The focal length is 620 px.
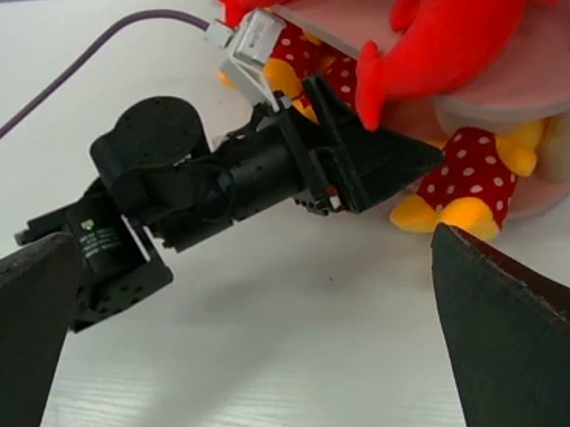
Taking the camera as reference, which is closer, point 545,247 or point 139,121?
point 139,121

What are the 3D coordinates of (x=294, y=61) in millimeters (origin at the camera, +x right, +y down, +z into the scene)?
(9, -146, 581)

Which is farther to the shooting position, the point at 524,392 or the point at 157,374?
the point at 157,374

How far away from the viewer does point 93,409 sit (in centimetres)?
56.8

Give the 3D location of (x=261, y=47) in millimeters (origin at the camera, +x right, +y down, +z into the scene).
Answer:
(-16, -118, 426)

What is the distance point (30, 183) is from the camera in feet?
2.284

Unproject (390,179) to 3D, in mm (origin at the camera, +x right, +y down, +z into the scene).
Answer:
(74, -24, 430)

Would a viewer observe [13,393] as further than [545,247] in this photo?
No

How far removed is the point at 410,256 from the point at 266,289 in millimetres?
137

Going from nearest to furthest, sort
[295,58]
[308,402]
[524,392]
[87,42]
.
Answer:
[524,392] < [308,402] < [295,58] < [87,42]

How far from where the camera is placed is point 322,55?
59.5 centimetres

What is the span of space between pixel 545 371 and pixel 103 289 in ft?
1.154

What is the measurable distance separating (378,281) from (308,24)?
0.786ft

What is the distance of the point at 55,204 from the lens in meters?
0.676

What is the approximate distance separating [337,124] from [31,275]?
1.019 ft

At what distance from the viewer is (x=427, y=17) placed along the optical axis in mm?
379

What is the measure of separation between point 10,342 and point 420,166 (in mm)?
360

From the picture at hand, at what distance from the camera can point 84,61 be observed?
0.763 metres

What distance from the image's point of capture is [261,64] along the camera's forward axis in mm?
429

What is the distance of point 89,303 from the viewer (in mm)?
404

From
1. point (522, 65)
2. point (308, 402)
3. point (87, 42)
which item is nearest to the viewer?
point (522, 65)

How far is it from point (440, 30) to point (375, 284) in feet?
0.855

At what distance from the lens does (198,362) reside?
0.567 meters
